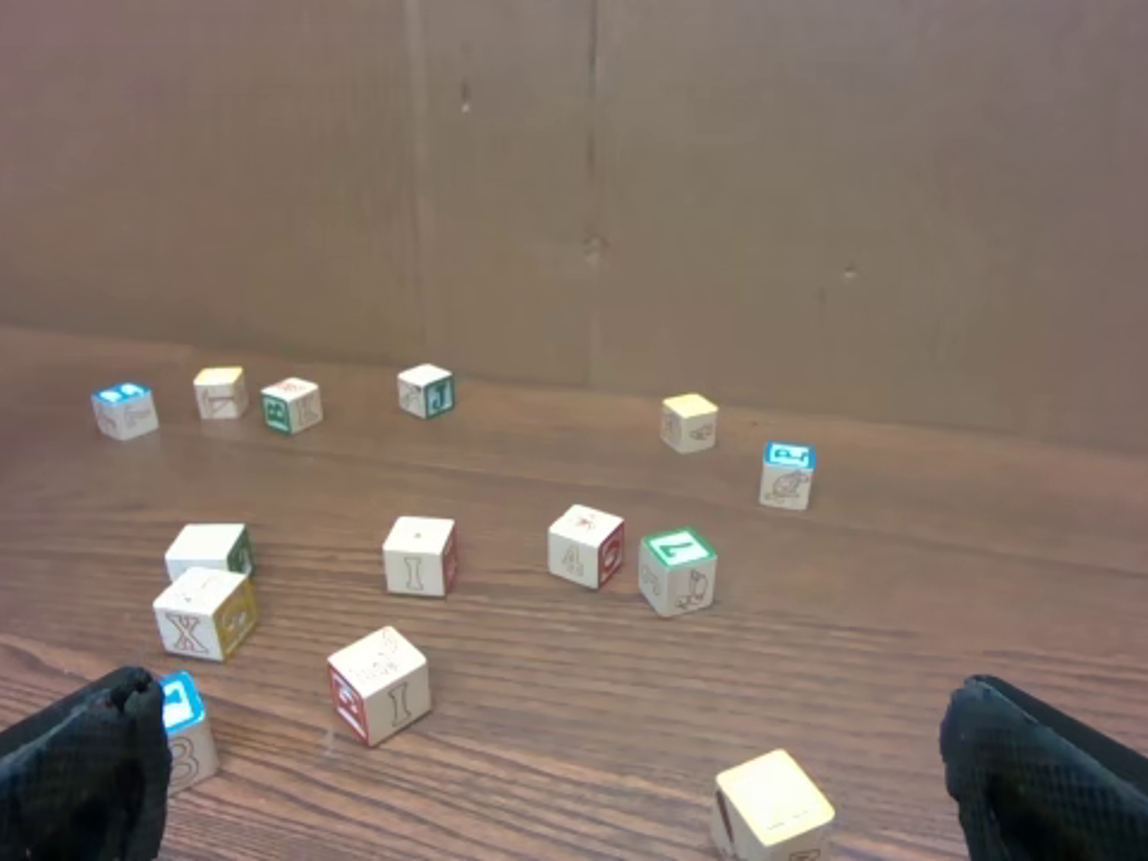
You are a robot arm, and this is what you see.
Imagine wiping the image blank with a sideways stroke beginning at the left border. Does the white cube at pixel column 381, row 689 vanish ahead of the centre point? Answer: yes
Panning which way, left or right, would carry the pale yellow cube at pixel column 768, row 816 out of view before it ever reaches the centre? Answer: left
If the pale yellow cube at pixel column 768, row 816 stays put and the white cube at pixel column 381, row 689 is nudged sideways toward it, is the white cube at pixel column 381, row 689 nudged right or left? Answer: right
